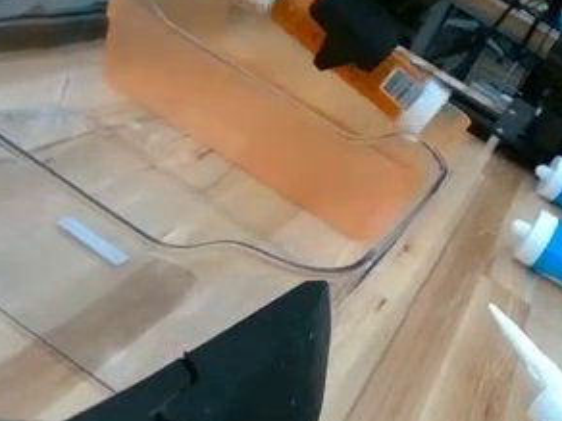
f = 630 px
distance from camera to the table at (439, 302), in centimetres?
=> 41 centimetres
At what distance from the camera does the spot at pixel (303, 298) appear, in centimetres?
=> 10 centimetres
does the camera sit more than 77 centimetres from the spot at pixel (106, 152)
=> No
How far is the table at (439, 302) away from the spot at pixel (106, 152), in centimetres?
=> 24 centimetres
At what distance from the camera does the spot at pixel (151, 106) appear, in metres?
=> 0.49 metres
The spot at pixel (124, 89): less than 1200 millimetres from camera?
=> Yes
